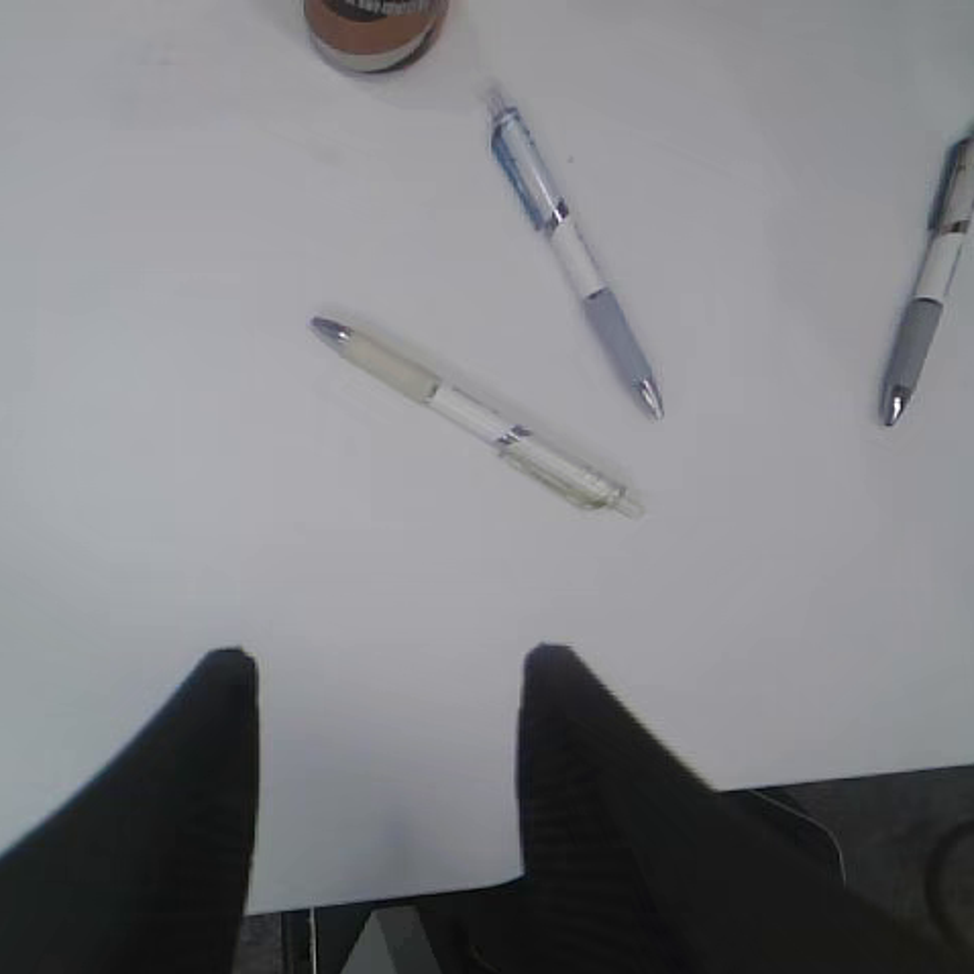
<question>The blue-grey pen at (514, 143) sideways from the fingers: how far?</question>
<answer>Close to 0.053 m to the right.</answer>
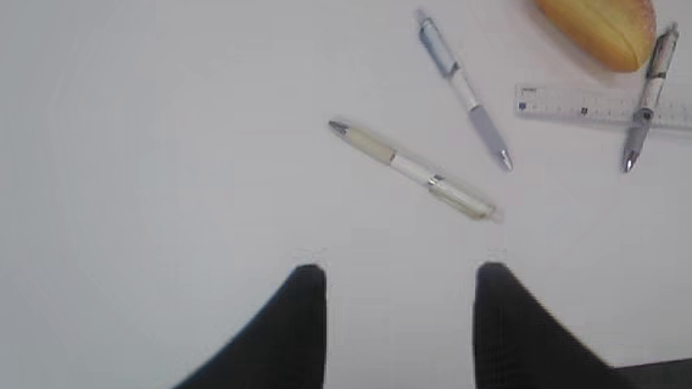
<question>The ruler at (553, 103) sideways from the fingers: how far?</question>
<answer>Close to 0.127 m to the right.</answer>
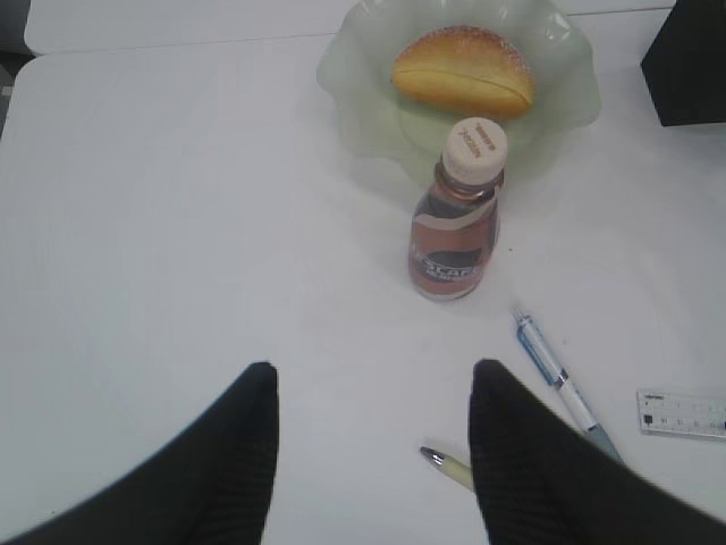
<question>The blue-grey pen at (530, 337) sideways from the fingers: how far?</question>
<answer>Close to 0.113 m to the right.</answer>
